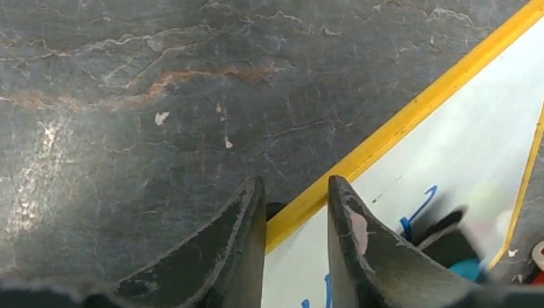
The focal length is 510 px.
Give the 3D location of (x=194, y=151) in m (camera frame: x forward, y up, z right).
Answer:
(0.342, 0.002, -0.051)

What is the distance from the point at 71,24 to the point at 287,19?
139mm

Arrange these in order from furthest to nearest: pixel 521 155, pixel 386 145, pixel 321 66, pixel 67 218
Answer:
pixel 321 66, pixel 67 218, pixel 521 155, pixel 386 145

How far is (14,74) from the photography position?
30.6 cm

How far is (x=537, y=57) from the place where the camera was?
188mm

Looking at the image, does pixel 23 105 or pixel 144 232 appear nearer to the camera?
pixel 23 105

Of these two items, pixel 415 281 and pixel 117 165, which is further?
pixel 117 165

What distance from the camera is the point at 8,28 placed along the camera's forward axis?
0.302 metres

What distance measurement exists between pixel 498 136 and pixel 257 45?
17.8cm

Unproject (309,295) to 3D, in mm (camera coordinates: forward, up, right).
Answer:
(190, -52, 14)

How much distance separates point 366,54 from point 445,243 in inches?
7.77

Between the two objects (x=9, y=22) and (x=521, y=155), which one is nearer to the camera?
(x=521, y=155)

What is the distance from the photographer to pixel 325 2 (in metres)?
0.355

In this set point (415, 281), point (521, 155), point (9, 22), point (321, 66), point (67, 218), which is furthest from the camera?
point (321, 66)

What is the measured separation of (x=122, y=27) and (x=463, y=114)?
22.4 cm

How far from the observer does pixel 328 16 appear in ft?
1.171

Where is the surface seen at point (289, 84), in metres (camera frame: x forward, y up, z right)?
(0.355, 0.049, 0.013)

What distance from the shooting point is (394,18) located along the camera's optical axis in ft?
1.221

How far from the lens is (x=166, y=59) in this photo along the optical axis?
32.9 centimetres

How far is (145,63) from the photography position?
1.070 feet

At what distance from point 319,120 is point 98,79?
0.151 metres

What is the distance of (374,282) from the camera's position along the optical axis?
2.91 inches

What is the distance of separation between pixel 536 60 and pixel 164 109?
225 millimetres
